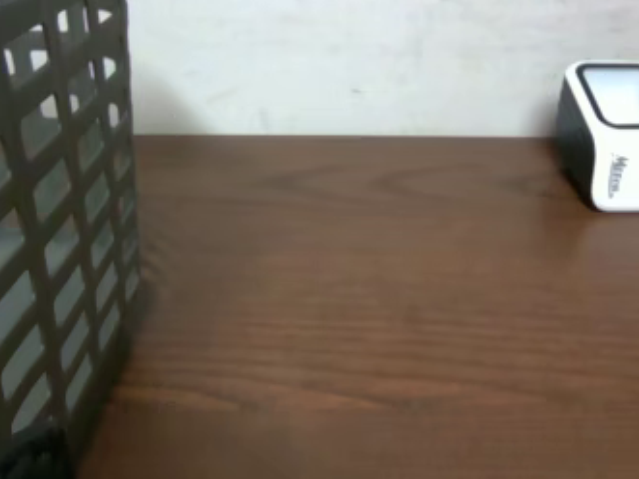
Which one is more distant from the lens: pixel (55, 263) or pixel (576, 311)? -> Pixel (576, 311).
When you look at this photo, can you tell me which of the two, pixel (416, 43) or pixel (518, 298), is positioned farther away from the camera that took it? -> Pixel (416, 43).
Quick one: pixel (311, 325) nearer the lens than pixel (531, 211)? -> Yes.
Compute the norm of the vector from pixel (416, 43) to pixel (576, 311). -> 304 millimetres.
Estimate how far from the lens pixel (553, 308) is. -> 381 millimetres.
